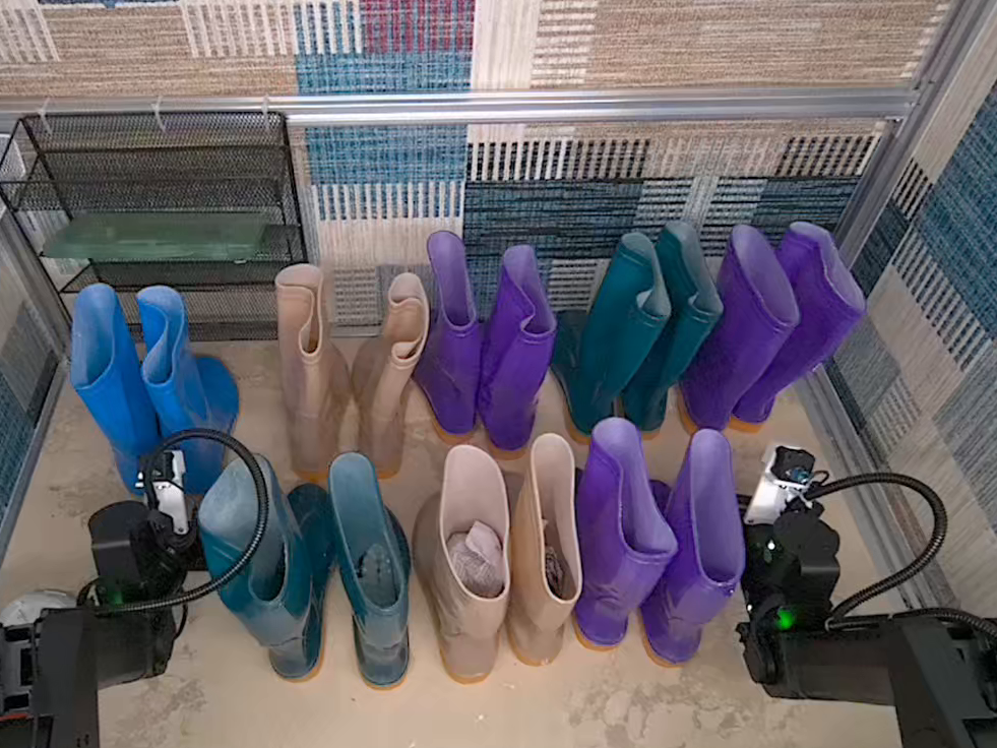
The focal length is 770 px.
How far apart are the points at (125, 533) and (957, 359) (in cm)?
97.3
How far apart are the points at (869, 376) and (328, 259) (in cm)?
81.2
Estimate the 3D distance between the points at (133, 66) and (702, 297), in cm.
72.8
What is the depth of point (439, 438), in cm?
109.2
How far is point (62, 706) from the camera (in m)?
0.47
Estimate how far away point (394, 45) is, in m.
0.91
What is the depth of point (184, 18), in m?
0.88
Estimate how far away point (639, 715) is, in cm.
85.4
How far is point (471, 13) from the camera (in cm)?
88.8
